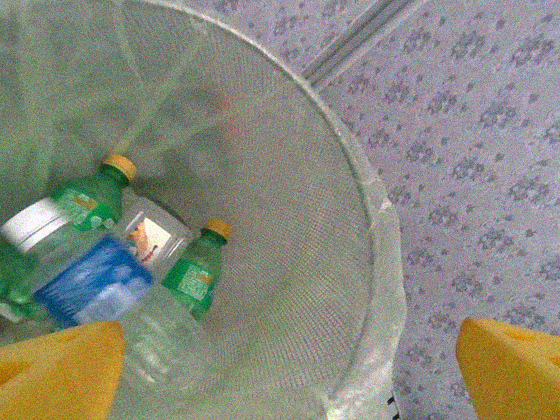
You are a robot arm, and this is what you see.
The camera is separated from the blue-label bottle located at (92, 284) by 0.218 m.
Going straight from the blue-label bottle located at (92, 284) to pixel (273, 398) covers 0.134 m.
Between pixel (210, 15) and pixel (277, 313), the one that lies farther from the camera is pixel (277, 313).
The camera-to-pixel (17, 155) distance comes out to 0.226 m.
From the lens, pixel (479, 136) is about 0.512 m away.
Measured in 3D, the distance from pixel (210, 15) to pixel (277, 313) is 0.236 m.
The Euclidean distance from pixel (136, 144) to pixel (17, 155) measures 0.113 m.
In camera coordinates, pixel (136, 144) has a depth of 0.330 m.
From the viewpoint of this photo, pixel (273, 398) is 0.204 m away.
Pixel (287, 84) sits 0.258 m from the camera.
